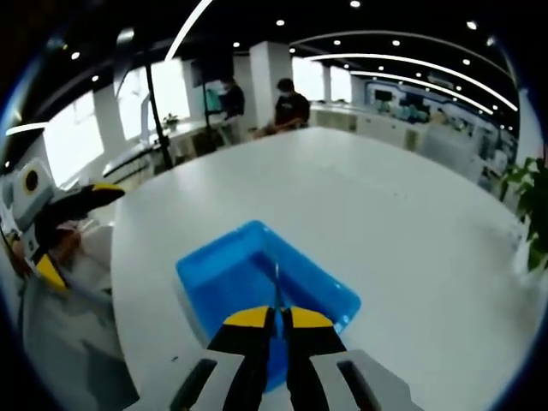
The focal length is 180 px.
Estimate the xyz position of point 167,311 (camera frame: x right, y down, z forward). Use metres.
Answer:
(-0.144, 0.123, 0.186)

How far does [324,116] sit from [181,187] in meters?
2.907

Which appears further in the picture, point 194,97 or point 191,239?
point 194,97

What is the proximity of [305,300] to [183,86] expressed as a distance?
427.1 cm

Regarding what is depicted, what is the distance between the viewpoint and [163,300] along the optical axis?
0.197 metres

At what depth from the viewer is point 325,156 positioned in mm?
578

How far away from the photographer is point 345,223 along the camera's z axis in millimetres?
302

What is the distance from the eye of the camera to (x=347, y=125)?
271.0cm

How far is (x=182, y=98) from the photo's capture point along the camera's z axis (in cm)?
280.1

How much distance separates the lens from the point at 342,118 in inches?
104.22

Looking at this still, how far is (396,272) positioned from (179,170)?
699mm

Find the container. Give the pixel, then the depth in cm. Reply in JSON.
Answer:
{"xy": [241, 277], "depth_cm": 22.8}

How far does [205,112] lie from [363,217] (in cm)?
180.8

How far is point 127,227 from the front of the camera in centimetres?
33.7

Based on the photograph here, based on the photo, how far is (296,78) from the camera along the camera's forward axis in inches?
142.99

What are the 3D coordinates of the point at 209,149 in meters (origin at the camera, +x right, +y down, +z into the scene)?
(-0.883, -0.911, 2.154)

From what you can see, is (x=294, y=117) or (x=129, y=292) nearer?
(x=129, y=292)

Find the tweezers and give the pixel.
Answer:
(276, 281)

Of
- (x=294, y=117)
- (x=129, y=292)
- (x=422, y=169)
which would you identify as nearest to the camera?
(x=129, y=292)
